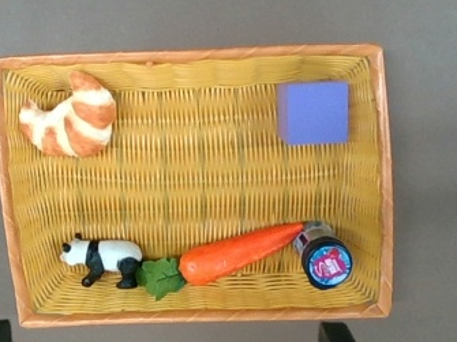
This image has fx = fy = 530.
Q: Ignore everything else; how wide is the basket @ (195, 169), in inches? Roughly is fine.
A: My estimate is 11 inches.
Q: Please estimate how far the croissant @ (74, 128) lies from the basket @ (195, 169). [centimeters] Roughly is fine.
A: About 14 centimeters.
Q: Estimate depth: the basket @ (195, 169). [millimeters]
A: 598 millimeters, roughly.
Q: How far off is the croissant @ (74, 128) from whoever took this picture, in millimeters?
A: Estimated at 545 millimeters.
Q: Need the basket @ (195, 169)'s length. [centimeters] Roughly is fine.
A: About 40 centimeters, I think.
